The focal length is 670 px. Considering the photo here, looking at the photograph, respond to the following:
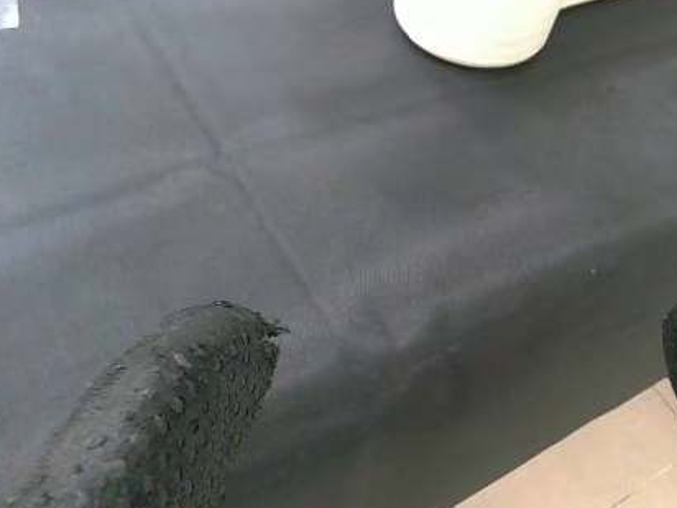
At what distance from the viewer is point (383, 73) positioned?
21.7cm

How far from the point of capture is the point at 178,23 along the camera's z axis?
223mm

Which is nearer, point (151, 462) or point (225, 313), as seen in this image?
point (151, 462)

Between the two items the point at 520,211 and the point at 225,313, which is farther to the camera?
the point at 520,211

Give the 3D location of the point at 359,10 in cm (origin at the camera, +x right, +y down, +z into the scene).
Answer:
(0.8, -8.4, 23.4)

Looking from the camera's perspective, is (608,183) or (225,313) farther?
(608,183)

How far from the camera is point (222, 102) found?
8.04 inches

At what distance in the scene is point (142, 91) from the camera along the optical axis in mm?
205

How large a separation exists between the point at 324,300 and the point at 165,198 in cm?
5.1

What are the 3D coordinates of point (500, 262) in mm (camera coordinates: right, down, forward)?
(45, 2, 180)

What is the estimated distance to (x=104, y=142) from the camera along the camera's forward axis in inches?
7.58

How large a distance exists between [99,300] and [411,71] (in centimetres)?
12.0

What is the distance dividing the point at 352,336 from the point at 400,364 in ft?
0.047

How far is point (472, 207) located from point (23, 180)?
0.120 m

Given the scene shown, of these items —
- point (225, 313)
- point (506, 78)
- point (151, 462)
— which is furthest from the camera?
point (506, 78)

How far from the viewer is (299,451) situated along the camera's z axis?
16.1cm

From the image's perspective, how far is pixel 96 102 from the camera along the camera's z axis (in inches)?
7.91

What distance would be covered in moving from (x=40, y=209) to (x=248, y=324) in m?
0.105

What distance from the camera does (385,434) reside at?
176 millimetres

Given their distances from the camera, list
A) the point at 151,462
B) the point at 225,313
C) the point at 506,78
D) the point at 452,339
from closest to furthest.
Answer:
1. the point at 151,462
2. the point at 225,313
3. the point at 452,339
4. the point at 506,78

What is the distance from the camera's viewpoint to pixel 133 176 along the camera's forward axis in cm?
18.7

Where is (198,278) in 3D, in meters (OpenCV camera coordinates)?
(-0.034, 0.006, 0.170)
